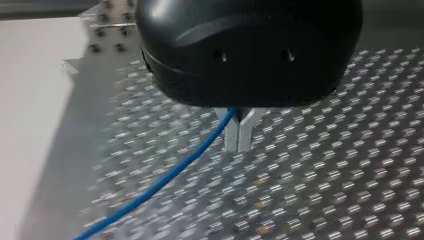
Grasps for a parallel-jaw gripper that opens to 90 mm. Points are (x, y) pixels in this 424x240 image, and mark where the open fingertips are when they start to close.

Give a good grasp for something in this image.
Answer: [[155, 170], [170, 200]]

